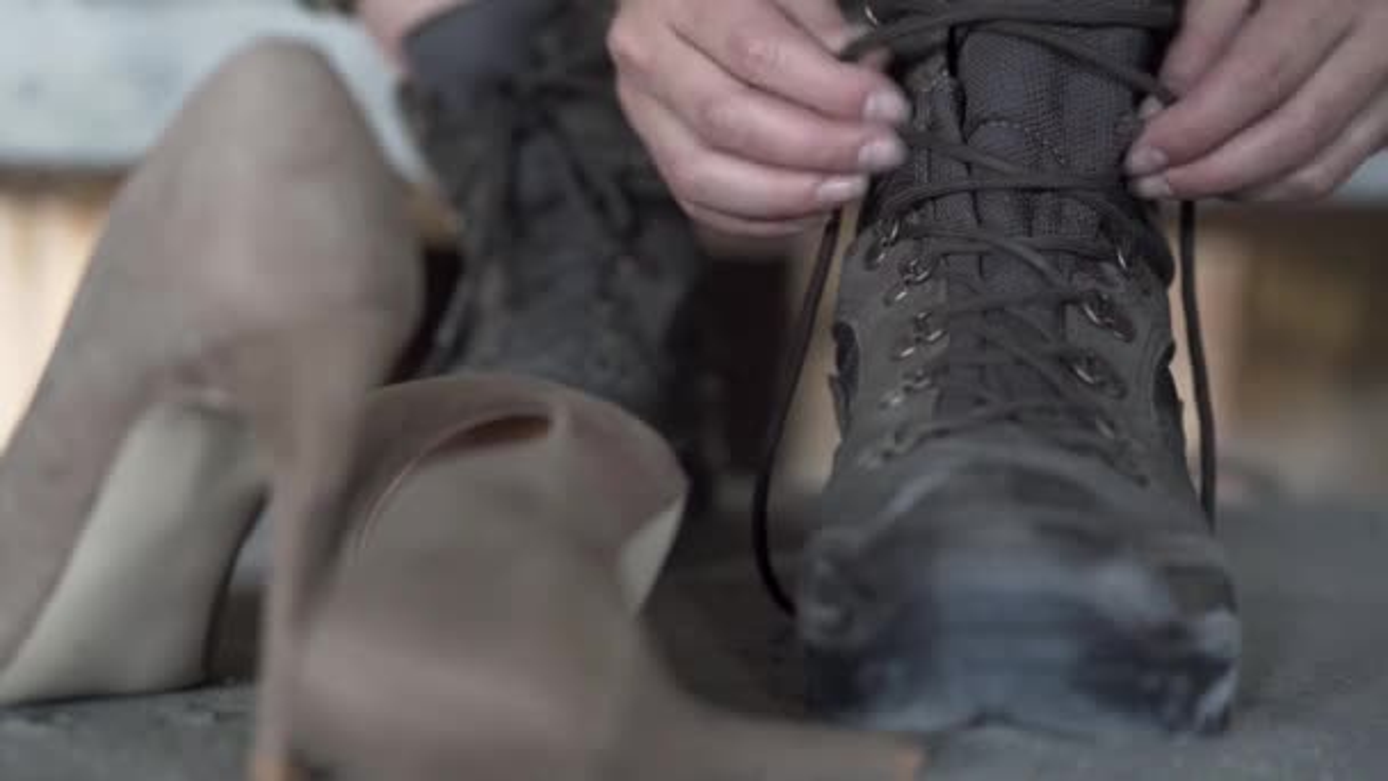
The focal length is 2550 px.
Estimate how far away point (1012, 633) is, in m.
0.59
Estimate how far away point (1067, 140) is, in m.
0.70
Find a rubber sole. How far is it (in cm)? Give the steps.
Pixel: (1026, 642)
Edges: (807, 642), (1236, 642)
Size in the image = 1236 - 807 = 429 px
True size ≈ 10.0 cm
Distance from the camera = focal length · true size / size in the image = 2550 · 10.0 / 429 = 59.4 cm
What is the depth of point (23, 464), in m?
0.62
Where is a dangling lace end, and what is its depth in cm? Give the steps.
Pixel: (788, 393)
Edges: (770, 594), (834, 215)
Size in the image = √((834 - 770)² + (594 - 215)²) = 384 px
True size ≈ 11.0 cm
Distance from the camera = focal length · true size / size in the image = 2550 · 11.0 / 384 = 73.0 cm
